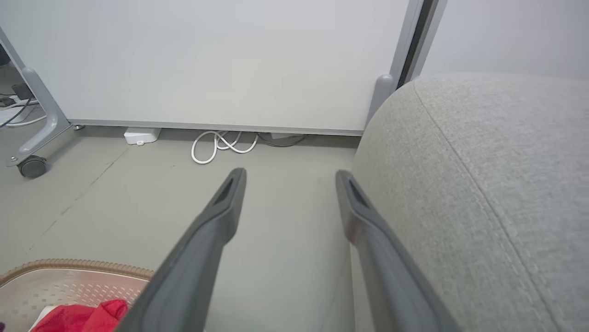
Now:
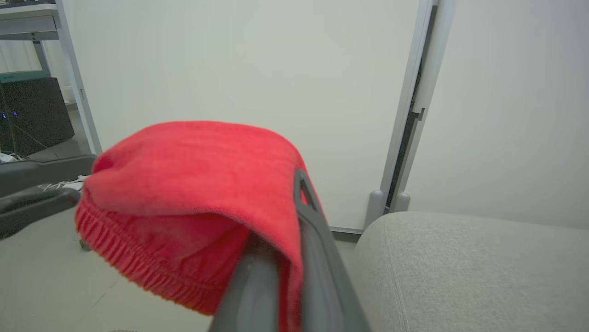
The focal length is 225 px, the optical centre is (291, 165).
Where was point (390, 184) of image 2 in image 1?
[402, 67]
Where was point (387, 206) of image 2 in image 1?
hidden
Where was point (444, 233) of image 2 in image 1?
[513, 84]
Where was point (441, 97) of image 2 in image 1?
out of view
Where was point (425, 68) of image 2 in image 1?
out of view
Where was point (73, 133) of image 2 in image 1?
[10, 58]
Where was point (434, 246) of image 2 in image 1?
[507, 98]
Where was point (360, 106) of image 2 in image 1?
out of view
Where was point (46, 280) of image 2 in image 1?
out of view
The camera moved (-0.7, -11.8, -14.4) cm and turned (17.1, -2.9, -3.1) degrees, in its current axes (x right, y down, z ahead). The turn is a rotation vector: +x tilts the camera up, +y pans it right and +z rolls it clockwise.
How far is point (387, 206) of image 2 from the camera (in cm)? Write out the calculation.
In image 1: hidden, so can't triangulate
Depth by eye ≈ 73.7 cm
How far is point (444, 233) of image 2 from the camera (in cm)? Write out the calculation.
In image 1: (513, 84)
Lens distortion: too large to triangulate
Depth by eye ≈ 37.1 cm
